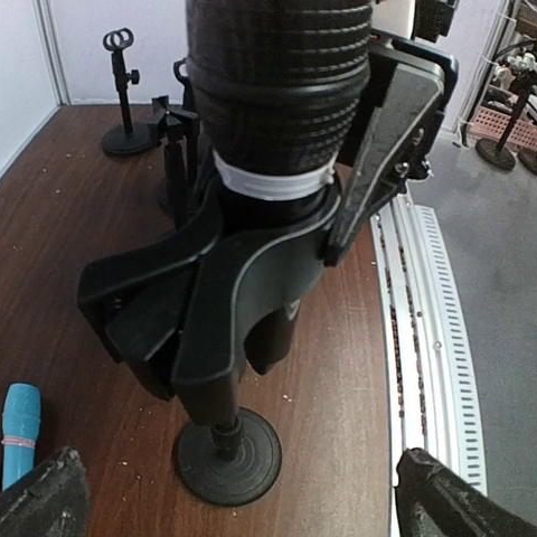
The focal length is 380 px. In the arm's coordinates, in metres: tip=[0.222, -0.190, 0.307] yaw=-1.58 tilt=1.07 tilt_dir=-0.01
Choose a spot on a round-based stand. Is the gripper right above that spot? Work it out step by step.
Round-based stand: pixel (229, 483)
Spot straight below the gripper: (240, 511)
Error right in the picture ≈ -0.010 m
Error up in the picture ≈ 0.029 m
Picture right, in the arm's axes = (cos(yaw), sin(yaw)) = (cos(-1.58), sin(-1.58)) = (-0.009, -1.000)
Picture up, in the arm's axes = (-sin(yaw), cos(yaw)) = (1.000, -0.009)
Move = error right × picture right + error up × picture up = -0.010 × (-0.009, -1.000) + 0.029 × (1.000, -0.009) = (0.029, 0.010) m
Goal = tip + move = (0.222, -0.190) + (0.029, 0.010) = (0.251, -0.180) m
Distance to move = √(0.029² + 0.010²) = 0.031 m
Lined up (within 0.02 m)? 0.031 ≥ 0.02, so no
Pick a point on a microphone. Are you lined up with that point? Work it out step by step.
Microphone: pixel (22, 403)
Spot straight below the gripper: (240, 511)
Error right in the picture ≈ -0.238 m
Error up in the picture ≈ 0.089 m
Picture right, in the arm's axes = (cos(yaw), sin(yaw)) = (cos(-1.58), sin(-1.58)) = (-0.009, -1.000)
Picture up, in the arm's axes = (-sin(yaw), cos(yaw)) = (1.000, -0.009)
Move = error right × picture right + error up × picture up = -0.238 × (-0.009, -1.000) + 0.089 × (1.000, -0.009) = (0.091, 0.237) m
Goal = tip + move = (0.222, -0.190) + (0.091, 0.237) = (0.313, 0.047) m
Distance to move = √(0.091² + 0.237²) = 0.254 m
Lined up (within 0.02 m)? 0.254 ≥ 0.02, so no
